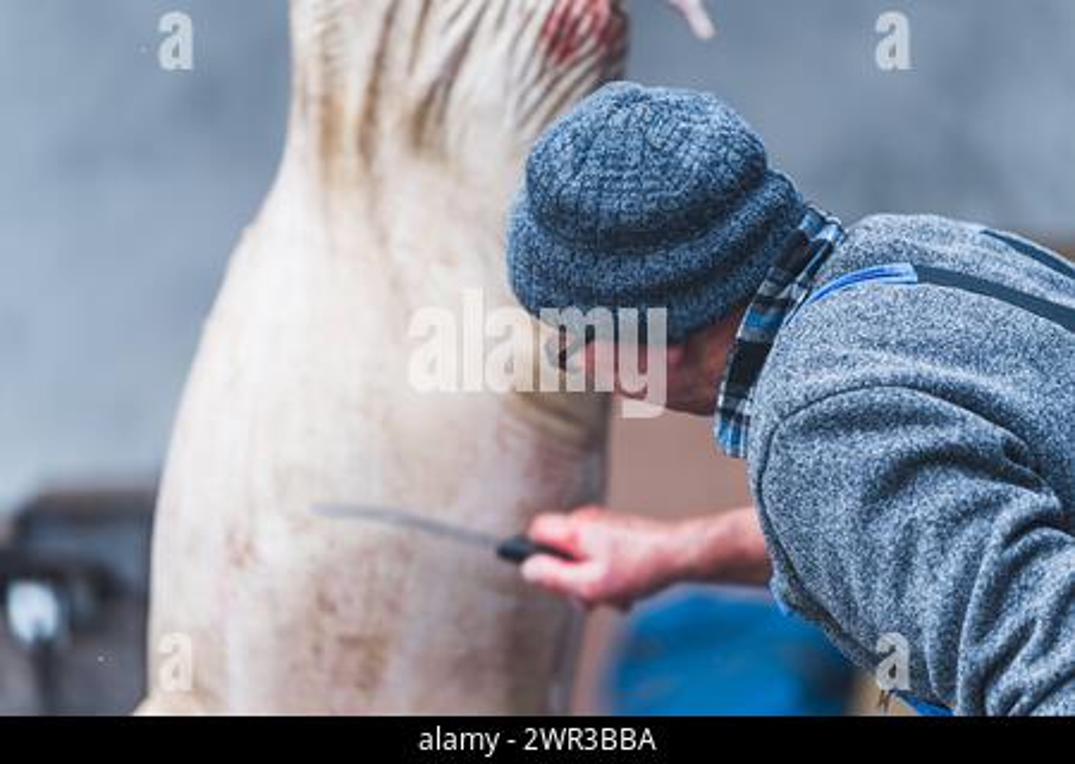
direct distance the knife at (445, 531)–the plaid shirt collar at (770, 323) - 0.80 metres.
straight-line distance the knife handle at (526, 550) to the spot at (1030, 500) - 0.98 metres.
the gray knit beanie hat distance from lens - 2.32 metres.
